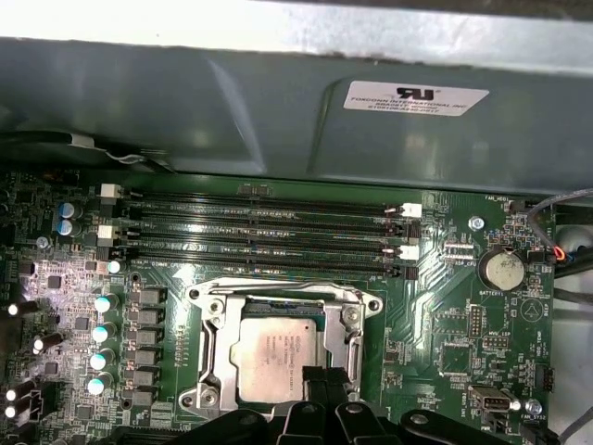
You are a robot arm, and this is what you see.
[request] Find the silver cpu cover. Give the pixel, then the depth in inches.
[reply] column 283, row 298, 7.4 inches
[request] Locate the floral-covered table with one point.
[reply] I don't see any floral-covered table in this image.
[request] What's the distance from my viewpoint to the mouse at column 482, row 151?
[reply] I'd need a view that shows the mouse, and this one doesn't.
